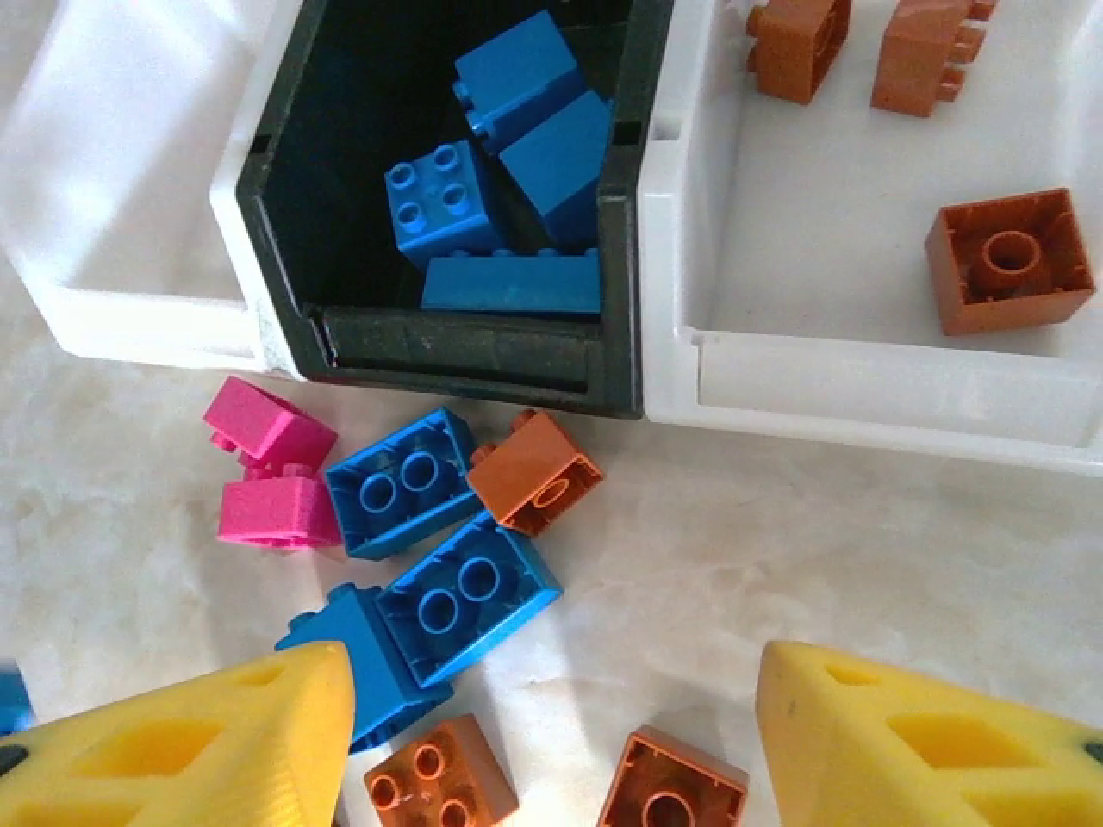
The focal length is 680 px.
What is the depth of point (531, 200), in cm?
22.0
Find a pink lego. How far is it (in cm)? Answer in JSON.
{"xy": [254, 422], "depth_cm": 23.2}
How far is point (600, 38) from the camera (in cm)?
27.0
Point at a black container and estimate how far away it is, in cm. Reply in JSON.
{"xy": [362, 102], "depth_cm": 23.1}
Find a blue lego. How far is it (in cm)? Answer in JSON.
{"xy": [392, 702], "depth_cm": 18.9}
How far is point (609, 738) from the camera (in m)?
0.20
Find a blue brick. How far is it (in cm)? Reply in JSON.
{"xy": [476, 590], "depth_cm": 20.5}
